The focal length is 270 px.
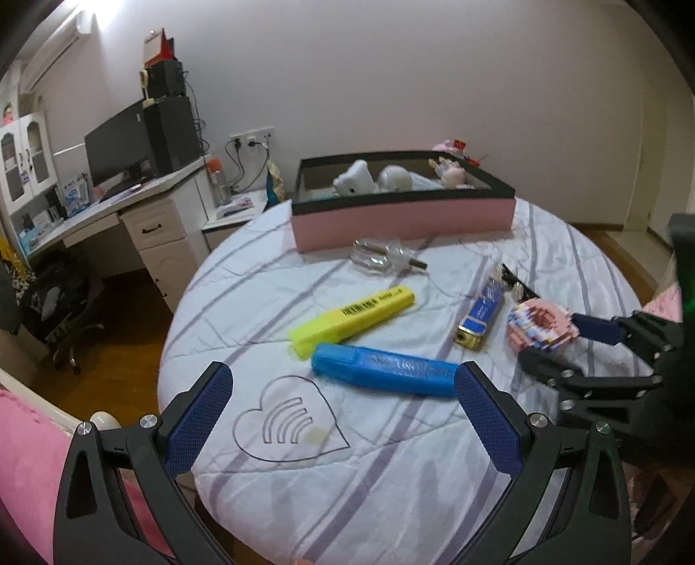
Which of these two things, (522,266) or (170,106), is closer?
(522,266)

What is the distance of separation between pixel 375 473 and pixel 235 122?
4.920 feet

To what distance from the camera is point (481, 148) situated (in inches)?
50.63

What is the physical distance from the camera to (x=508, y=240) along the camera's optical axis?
0.904ft

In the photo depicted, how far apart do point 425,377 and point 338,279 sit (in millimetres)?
127

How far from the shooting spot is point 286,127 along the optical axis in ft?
3.879

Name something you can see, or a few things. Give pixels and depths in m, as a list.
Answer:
- pink box (402, 224): 0.283 m
- yellow highlighter (352, 319): 0.189 m
- blue marker (384, 369): 0.152 m
- round worktop (391, 486): 0.105 m

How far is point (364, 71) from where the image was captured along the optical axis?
1020 mm

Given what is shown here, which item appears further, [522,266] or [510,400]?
[522,266]

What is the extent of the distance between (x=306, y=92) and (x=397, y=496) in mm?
1460

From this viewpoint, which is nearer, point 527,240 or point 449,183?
point 527,240

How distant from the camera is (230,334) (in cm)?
20.0

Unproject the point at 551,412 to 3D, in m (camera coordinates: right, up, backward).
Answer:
(0.134, -0.080, -0.116)

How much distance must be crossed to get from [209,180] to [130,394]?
1.136 meters

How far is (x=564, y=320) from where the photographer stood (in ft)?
0.468

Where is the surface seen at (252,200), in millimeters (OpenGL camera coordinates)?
(-445, 432, -1251)

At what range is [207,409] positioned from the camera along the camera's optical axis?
0.271ft

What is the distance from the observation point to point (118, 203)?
78.8 centimetres
